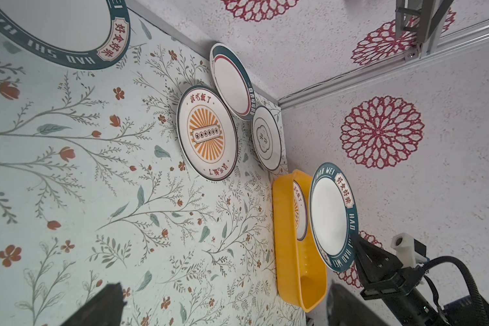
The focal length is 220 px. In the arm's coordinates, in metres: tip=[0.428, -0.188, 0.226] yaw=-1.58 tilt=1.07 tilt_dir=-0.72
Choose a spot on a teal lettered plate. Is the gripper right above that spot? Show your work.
Teal lettered plate: pixel (332, 214)
Where the gripper would land: (58, 260)
Offset right in the image ≈ 0.378 m
Offset up in the image ≈ 0.055 m
Image right, in the arm's axes = (cos(yaw), sin(yaw)) = (cos(-1.58), sin(-1.58)) = (-0.009, -1.000)
Image up, in the arm's axes = (-sin(yaw), cos(yaw)) = (1.000, -0.009)
Move = offset right × image right + offset up × image up = 0.378 × (-0.009, -1.000) + 0.055 × (1.000, -0.009) = (0.052, -0.378) m
Target = tip + move = (0.428, -0.188) + (0.052, -0.378) = (0.480, -0.566) m
Distance to move = √(0.052² + (-0.378)²) = 0.382 m
Lined up (within 0.02 m)? 0.382 ≥ 0.02, so no
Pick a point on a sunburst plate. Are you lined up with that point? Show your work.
Sunburst plate: pixel (207, 133)
Where the gripper would land: (58, 260)
Offset right in the image ≈ 0.216 m
Offset up in the image ≈ 0.209 m
Image right, in the arm's axes = (cos(yaw), sin(yaw)) = (cos(-1.58), sin(-1.58)) = (-0.009, -1.000)
Image up, in the arm's axes = (-sin(yaw), cos(yaw)) = (1.000, -0.009)
Move = offset right × image right + offset up × image up = 0.216 × (-0.009, -1.000) + 0.209 × (1.000, -0.009) = (0.207, -0.218) m
Target = tip + move = (0.428, -0.188) + (0.207, -0.218) = (0.635, -0.406) m
Distance to move = √(0.207² + (-0.218)²) = 0.301 m
Lined up (within 0.02 m)? 0.301 ≥ 0.02, so no
